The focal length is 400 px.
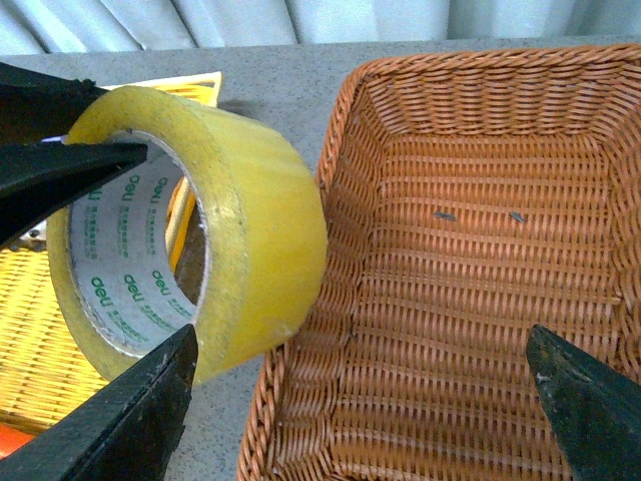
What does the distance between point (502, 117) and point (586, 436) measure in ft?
0.966

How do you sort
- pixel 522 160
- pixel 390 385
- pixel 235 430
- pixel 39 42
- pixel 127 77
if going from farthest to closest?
pixel 39 42
pixel 127 77
pixel 522 160
pixel 235 430
pixel 390 385

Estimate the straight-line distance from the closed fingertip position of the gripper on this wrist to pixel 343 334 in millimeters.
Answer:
185

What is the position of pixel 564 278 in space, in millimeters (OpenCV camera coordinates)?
(164, 22, 267)

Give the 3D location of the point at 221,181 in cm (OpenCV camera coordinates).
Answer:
(-3.0, -1.9, 12.1)

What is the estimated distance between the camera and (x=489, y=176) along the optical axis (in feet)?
1.027

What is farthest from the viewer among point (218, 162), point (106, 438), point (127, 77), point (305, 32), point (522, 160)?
point (127, 77)

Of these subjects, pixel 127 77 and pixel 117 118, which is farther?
pixel 127 77

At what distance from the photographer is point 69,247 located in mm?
164

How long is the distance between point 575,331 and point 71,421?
0.273 m

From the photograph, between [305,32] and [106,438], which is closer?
[106,438]

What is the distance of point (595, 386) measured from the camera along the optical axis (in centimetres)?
7.5

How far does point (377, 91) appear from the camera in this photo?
330mm

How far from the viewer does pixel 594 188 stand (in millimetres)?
287

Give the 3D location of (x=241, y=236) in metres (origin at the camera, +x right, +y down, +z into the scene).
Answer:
(-0.023, -0.002, 0.118)

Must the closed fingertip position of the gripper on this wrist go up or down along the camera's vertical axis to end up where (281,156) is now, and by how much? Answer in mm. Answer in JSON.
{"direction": "up", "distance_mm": 55}

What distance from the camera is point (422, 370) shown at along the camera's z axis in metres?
0.262

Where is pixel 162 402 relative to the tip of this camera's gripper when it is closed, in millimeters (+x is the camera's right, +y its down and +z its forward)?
(-41, 11, -17)

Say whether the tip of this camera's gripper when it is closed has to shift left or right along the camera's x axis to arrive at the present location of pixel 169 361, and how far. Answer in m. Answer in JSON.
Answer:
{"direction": "left", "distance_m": 0.040}

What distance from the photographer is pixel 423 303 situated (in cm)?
28.2

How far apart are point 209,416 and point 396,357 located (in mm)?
146

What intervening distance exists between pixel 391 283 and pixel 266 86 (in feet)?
0.909

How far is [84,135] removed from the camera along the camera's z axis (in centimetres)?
15.1

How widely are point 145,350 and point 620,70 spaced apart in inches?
13.45

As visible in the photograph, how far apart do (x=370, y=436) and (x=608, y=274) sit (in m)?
0.188

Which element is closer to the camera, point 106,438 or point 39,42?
point 106,438

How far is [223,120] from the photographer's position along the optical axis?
0.446 feet
